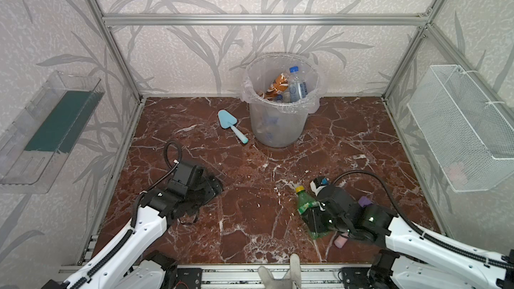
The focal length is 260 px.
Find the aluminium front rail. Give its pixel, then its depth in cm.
(150, 282), 60.0 cm
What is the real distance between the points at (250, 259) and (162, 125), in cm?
65.0
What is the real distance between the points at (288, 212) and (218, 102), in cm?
58.7
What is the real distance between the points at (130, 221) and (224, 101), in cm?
77.3
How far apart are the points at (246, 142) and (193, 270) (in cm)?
48.0
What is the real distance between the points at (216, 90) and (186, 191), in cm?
72.4
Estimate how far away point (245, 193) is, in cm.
93.4
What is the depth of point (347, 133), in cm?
111.3
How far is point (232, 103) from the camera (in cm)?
121.5
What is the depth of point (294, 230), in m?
0.849
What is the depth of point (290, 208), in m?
0.894
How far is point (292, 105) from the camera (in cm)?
82.3
